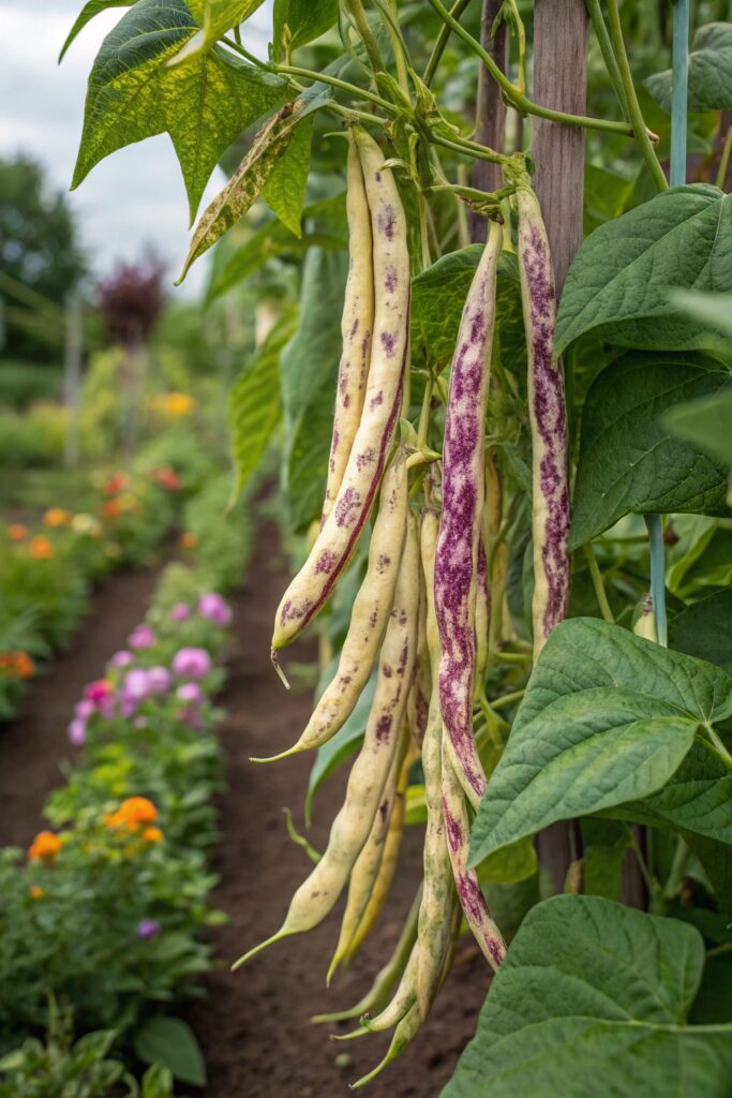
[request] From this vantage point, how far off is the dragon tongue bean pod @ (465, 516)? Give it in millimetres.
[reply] 436 millimetres
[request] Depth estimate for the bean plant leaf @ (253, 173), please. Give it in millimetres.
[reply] 445 millimetres
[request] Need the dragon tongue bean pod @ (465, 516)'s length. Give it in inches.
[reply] 6.2 inches
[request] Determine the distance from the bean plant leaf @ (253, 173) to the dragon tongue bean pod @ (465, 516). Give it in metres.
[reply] 0.114 metres
